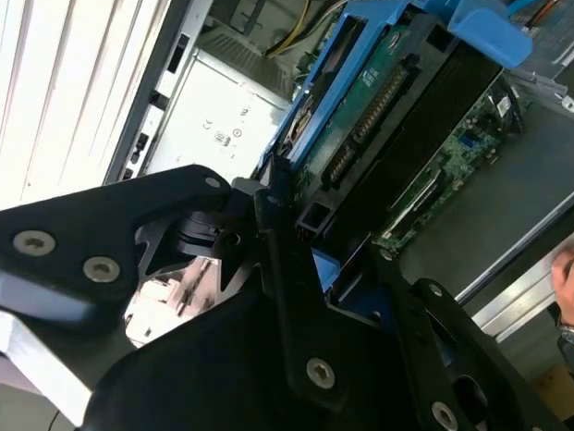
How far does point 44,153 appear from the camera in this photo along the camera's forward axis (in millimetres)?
460

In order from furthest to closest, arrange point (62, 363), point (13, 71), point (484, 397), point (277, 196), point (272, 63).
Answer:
point (13, 71)
point (272, 63)
point (277, 196)
point (484, 397)
point (62, 363)

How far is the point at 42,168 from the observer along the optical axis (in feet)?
1.545

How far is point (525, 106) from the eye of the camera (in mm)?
413

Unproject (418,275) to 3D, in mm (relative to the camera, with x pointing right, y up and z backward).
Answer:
(162, -74, -452)

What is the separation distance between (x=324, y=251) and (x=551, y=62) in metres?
0.278

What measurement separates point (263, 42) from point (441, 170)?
23.2 cm

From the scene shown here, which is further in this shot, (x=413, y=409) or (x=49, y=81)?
(x=49, y=81)

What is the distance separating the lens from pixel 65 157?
46.3 cm

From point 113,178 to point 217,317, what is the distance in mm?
255

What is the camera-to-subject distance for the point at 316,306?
0.268 ft

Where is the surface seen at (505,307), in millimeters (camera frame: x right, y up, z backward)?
(360, -152, -599)

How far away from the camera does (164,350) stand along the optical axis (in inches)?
2.52

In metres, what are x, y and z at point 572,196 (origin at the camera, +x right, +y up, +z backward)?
(0.235, 0.016, -0.298)

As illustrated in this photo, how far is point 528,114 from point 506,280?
0.666ft

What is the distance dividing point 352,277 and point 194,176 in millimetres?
62

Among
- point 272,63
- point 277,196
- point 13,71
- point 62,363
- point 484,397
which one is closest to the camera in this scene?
point 62,363

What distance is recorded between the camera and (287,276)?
3.39 inches

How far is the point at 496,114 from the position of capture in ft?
1.334

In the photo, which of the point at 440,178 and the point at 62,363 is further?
the point at 440,178

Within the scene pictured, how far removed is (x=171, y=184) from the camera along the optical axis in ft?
0.339

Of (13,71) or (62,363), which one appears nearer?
(62,363)
